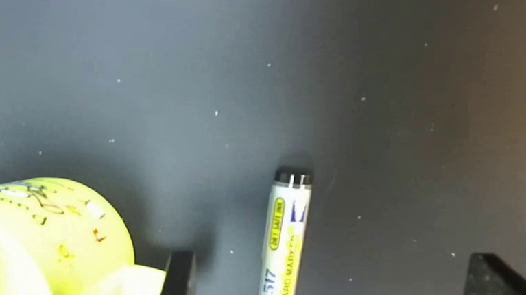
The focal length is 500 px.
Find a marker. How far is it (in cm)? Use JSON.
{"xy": [282, 265], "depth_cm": 24.3}
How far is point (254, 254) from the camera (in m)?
0.254
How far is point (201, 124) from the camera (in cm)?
24.4
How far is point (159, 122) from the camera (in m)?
0.245
